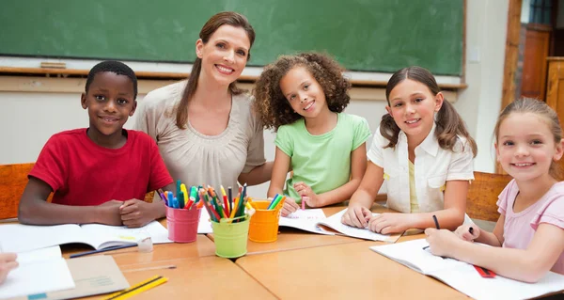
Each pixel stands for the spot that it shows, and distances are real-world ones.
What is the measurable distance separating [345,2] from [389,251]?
278 cm

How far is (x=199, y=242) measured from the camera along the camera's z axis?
119 centimetres

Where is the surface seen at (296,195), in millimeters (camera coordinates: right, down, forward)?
(60, 185, 1871)

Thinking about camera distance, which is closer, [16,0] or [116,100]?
[116,100]

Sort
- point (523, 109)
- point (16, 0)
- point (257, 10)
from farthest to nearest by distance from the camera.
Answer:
1. point (257, 10)
2. point (16, 0)
3. point (523, 109)

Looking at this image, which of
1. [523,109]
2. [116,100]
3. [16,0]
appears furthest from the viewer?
[16,0]

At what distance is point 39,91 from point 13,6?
0.47 m

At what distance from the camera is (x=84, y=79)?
8.78 feet

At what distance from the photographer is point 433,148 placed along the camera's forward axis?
1.57 m

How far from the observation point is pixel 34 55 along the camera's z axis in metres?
2.54

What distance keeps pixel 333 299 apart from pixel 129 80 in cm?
98

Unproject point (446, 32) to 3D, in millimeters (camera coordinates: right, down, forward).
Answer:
(1417, -1015, 3941)

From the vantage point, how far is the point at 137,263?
3.34 feet

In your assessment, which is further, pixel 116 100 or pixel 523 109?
pixel 116 100

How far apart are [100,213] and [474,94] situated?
11.7 ft

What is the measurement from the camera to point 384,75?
372 cm

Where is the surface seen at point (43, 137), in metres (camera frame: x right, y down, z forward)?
(-1.38, -0.07, 2.65)

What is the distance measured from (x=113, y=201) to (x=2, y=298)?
52 centimetres

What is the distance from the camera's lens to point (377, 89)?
3.67 m

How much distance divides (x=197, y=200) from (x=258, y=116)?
86cm

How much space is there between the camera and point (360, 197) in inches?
64.8

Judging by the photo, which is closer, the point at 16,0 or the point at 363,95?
the point at 16,0

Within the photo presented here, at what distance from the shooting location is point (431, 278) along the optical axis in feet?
3.21
